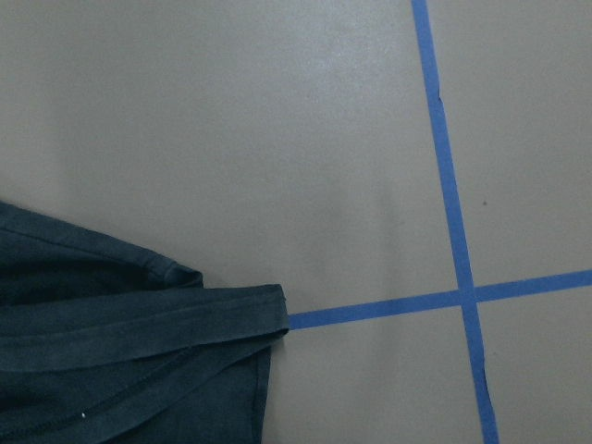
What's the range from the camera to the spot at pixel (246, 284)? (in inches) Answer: about 10.7 in
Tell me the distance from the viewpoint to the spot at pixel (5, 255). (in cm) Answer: about 27.0 cm
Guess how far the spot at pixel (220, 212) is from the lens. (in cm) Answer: about 27.6 cm
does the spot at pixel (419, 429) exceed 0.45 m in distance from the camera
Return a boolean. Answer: false
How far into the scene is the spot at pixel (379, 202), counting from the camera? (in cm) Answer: about 27.6 cm
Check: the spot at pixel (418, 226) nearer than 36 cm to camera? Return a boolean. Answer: true
